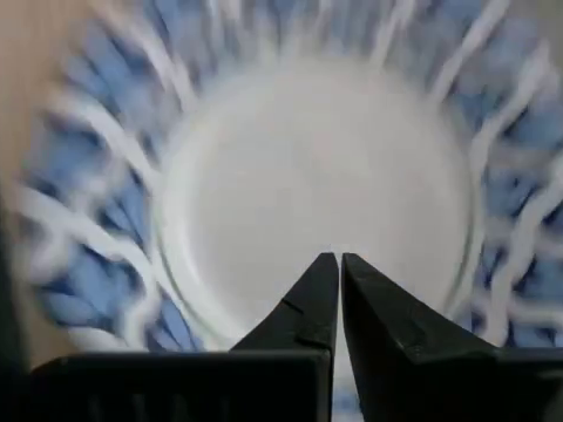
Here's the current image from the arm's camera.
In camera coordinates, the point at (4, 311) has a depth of 16.4 cm.
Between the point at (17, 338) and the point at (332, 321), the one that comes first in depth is the point at (332, 321).
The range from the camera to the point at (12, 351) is 16.0 cm.
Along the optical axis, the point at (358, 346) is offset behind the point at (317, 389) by 5.0 cm.
